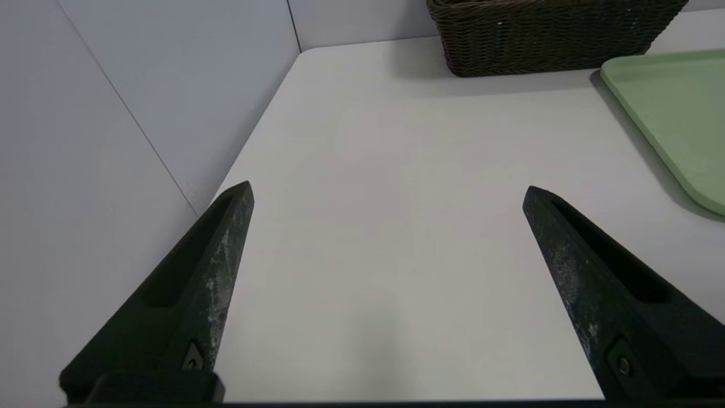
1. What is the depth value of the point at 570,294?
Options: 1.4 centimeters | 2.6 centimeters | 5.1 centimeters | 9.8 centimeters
9.8 centimeters
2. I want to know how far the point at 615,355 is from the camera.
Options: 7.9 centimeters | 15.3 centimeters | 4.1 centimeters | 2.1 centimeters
7.9 centimeters
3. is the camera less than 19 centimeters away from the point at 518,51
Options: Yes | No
No
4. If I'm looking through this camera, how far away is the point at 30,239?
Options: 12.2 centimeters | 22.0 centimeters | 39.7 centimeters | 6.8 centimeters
22.0 centimeters
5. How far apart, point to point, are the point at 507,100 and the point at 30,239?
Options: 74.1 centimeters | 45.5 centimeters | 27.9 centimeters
45.5 centimeters
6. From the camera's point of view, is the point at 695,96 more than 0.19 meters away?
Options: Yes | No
Yes
